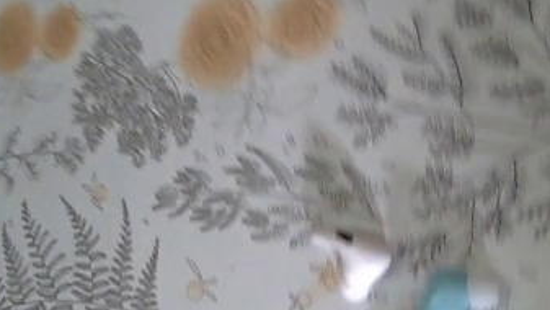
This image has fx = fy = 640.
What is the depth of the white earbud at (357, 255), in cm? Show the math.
Actual size ~ 1.7 cm
Endpoints: (339, 266), (383, 241)
Size in pixels = sqrt((383 - 339)**2 + (266 - 241)**2) = 51 px
Depth = focal length * actual size / size in pixels = 640 * 1.7 / 51 = 21.3 cm
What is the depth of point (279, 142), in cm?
24.6
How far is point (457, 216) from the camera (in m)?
0.207
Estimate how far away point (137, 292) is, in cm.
27.5
